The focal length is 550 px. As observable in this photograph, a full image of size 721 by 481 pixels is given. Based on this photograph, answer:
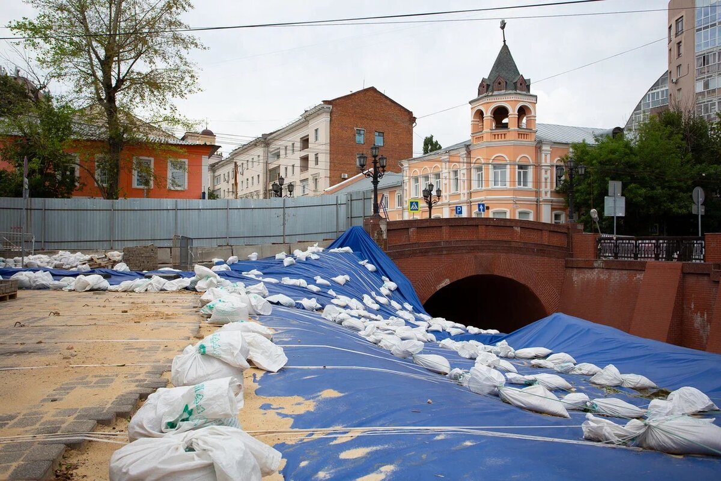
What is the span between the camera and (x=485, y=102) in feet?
126

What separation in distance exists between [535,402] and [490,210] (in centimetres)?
3379

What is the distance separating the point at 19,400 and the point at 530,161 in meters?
37.8

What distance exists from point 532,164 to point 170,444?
3854 centimetres

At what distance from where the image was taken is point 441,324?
13898 mm

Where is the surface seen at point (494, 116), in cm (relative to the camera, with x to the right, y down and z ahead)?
(977, -905, 4025)

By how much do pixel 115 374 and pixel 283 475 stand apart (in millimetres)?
2533

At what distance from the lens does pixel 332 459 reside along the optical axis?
355 cm

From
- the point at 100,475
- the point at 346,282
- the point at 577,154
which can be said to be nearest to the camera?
the point at 100,475

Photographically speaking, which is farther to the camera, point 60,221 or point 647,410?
point 60,221

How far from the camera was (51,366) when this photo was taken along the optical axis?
210 inches

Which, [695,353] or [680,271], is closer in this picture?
[695,353]

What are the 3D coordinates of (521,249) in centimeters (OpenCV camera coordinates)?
(617, 34, 2116)

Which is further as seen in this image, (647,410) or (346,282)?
(346,282)

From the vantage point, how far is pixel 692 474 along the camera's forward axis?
425 centimetres

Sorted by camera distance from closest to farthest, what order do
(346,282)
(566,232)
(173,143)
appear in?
(346,282) → (566,232) → (173,143)

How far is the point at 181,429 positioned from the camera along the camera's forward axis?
3352 mm

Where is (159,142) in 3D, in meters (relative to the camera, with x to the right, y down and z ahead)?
(-8.66, -4.25, 23.84)

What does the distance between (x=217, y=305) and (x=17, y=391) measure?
11.0 feet

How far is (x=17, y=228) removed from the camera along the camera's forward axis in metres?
19.5

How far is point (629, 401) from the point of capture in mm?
8094

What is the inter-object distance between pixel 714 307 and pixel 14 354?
17763 mm

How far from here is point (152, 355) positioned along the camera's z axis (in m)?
5.87
